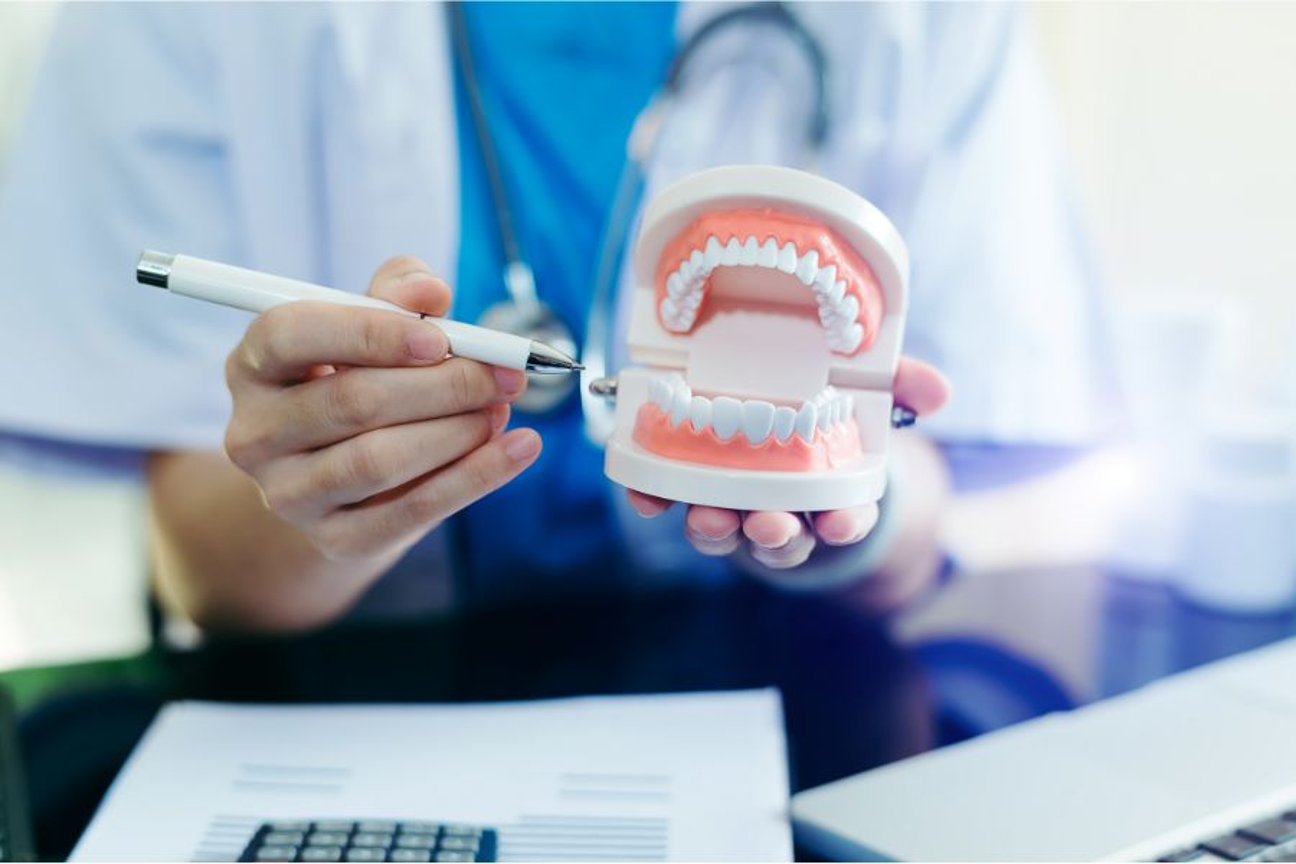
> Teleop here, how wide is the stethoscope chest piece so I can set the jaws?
1.8in.
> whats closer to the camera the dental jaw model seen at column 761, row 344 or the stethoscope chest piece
The dental jaw model.
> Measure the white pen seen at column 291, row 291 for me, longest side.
5.3in.
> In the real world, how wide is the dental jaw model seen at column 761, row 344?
3.1in.
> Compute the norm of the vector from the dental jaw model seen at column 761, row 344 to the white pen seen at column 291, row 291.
5.6in.
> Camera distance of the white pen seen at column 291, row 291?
20.8in.
